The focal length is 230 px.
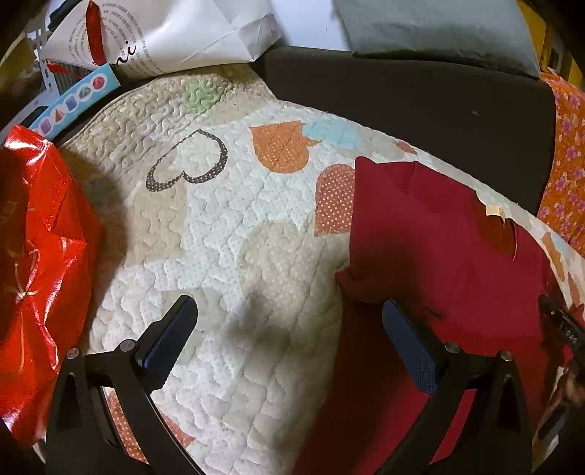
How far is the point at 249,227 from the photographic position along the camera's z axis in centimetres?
21.3

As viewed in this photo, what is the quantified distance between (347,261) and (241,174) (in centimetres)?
14.9

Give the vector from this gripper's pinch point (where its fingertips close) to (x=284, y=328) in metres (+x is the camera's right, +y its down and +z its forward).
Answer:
(-0.004, 0.036, 0.040)

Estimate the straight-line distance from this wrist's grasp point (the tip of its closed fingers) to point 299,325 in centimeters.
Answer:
5.5

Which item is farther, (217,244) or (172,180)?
(172,180)

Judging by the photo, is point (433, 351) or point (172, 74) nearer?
point (433, 351)

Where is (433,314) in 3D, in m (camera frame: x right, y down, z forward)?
(0.129, 0.067, 0.166)

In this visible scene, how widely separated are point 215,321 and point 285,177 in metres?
0.165

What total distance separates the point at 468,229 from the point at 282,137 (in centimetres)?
26.5

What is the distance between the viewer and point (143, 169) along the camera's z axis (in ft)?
0.803

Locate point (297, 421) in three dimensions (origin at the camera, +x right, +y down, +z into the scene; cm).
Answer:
(0.6, 14.0, 13.2)

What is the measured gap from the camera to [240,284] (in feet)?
0.609

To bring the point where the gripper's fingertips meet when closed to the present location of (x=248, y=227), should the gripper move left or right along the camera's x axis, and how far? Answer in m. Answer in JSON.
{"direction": "left", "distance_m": 0.039}

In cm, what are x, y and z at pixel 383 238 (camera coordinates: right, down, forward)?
(8.5, -0.1, 19.4)

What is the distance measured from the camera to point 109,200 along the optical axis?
0.215 metres

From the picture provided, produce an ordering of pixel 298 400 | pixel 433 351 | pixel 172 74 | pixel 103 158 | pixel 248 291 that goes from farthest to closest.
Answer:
pixel 172 74, pixel 103 158, pixel 248 291, pixel 298 400, pixel 433 351

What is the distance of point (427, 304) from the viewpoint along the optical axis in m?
0.169

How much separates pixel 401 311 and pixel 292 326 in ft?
0.333

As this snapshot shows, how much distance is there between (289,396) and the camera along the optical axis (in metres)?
0.143

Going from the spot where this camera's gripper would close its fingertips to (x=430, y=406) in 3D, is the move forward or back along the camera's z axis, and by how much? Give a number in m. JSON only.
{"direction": "back", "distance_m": 0.088}

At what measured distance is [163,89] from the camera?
0.281 metres

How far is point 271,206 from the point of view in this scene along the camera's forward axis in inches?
8.87

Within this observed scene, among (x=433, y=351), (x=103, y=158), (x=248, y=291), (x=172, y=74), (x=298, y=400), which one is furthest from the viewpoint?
(x=172, y=74)

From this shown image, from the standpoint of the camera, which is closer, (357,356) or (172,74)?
(357,356)

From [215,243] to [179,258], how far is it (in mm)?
38

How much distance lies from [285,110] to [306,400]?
1.254 ft

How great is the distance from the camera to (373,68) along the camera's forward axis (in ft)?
0.884
